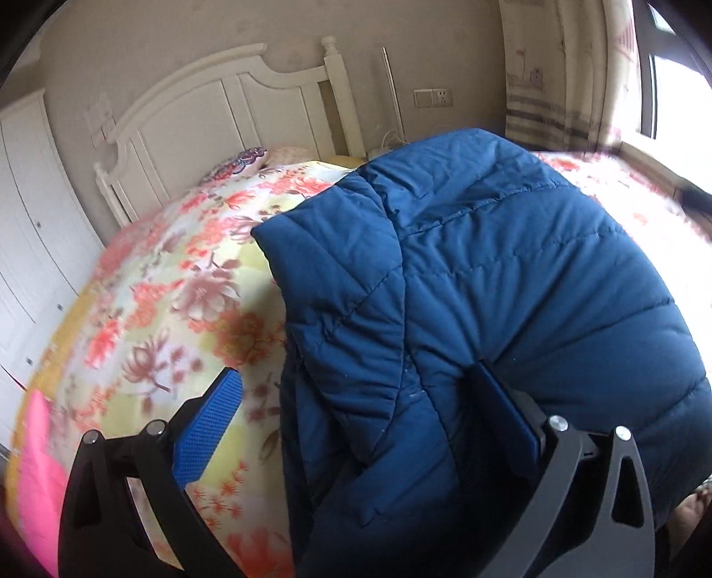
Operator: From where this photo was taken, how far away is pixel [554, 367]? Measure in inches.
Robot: 3.7 in.
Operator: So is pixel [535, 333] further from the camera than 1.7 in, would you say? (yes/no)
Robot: Yes
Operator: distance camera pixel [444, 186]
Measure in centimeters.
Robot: It's about 16.1 cm away.
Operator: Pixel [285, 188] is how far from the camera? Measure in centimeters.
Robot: The depth is 43.2 cm.
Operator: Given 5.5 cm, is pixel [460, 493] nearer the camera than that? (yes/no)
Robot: No
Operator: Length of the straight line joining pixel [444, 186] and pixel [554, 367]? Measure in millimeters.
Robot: It comes to 125 mm.
